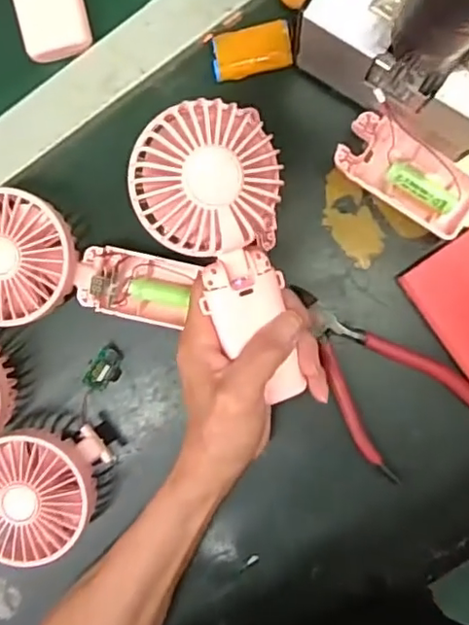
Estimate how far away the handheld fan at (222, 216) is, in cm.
34.4
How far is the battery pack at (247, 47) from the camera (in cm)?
38.5
